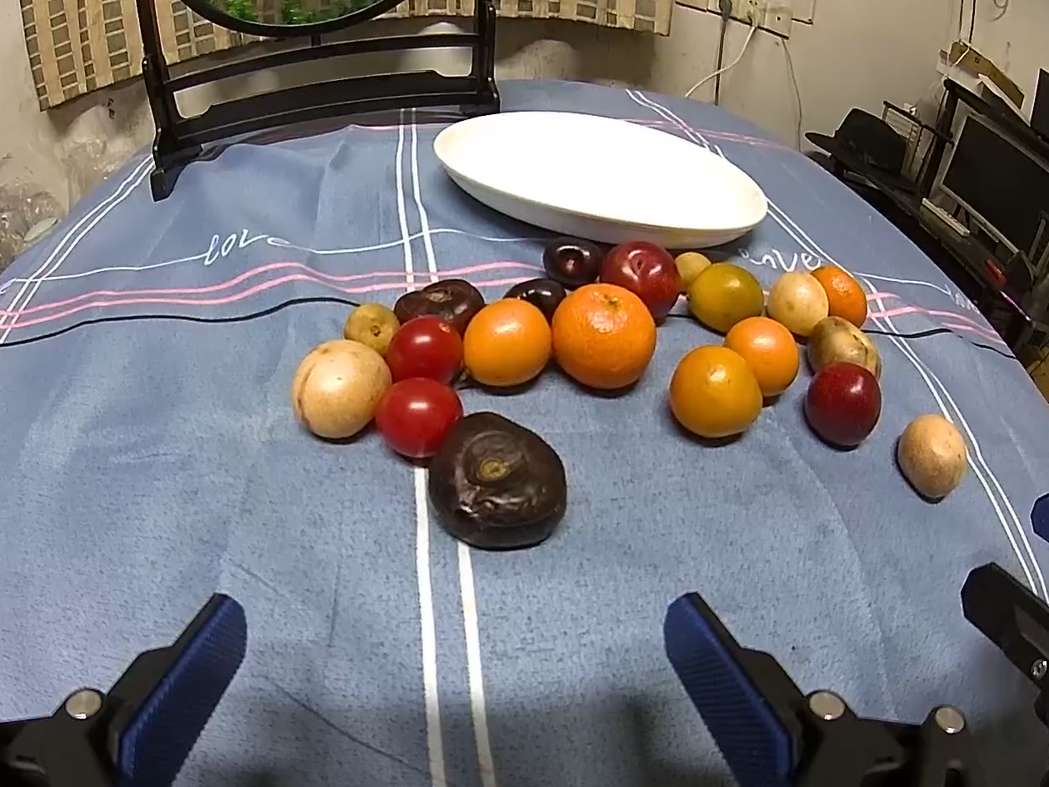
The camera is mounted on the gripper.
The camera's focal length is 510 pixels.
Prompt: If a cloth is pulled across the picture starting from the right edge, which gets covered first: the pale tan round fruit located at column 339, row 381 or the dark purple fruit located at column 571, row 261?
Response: The dark purple fruit

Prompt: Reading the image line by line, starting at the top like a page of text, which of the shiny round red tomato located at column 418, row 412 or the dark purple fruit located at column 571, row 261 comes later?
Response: The shiny round red tomato

